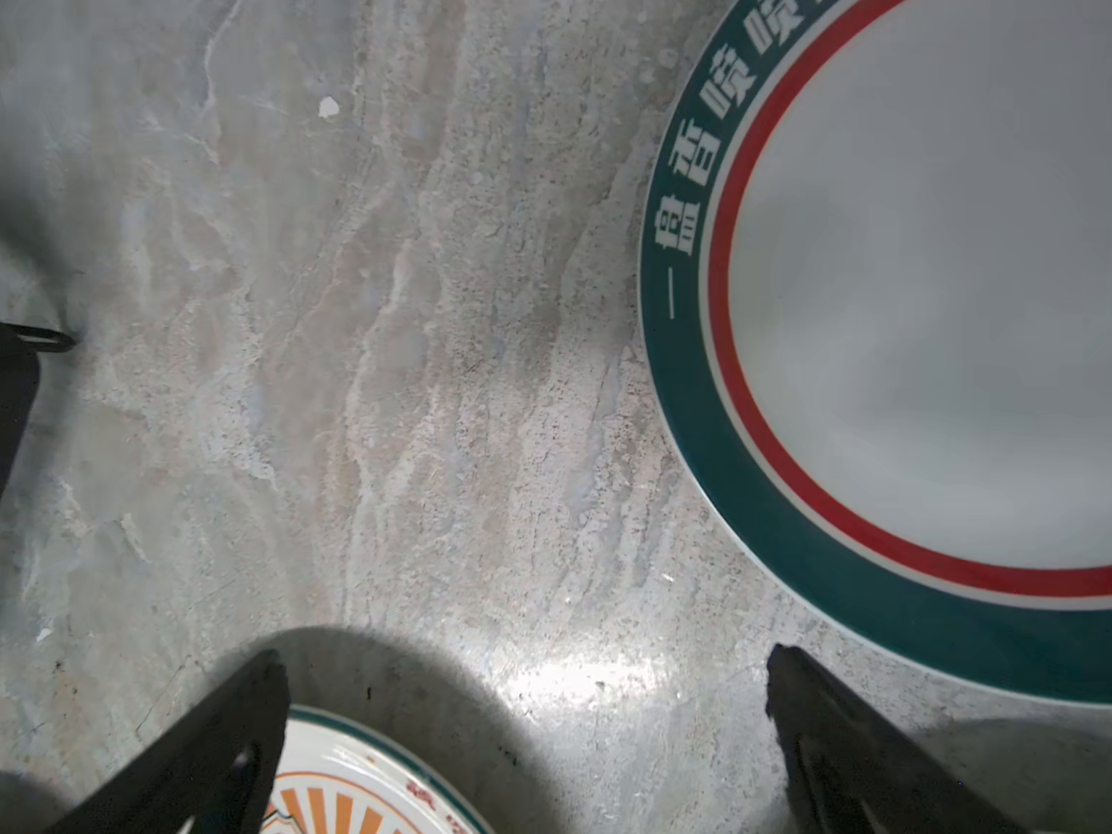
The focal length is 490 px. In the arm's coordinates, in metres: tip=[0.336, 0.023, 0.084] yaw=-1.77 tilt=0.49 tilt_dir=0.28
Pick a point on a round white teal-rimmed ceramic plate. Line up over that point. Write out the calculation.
Round white teal-rimmed ceramic plate: at (921, 231)
Going straight down, the gripper lands at: (576, 542)
Gap right in the image ≈ 0.102 m
Gap up in the image ≈ 0.097 m
Image right, in the arm's axes = (cos(yaw), sin(yaw)) = (cos(-1.77), sin(-1.77)) = (-0.198, -0.980)
Image up, in the arm's axes = (-sin(yaw), cos(yaw)) = (0.980, -0.198)
Move = gap right * image right + gap up * image up = 0.102 * (-0.198, -0.980) + 0.097 * (0.980, -0.198) = (0.075, -0.119) m
New position = tip + move = (0.336, 0.023) + (0.075, -0.119) = (0.411, -0.096) m
Distance to move = sqrt(0.075^2 + (-0.119)^2) = 0.141 m
Lined up before the move (within 0.02 m)? 0.141 >= 0.02, so no
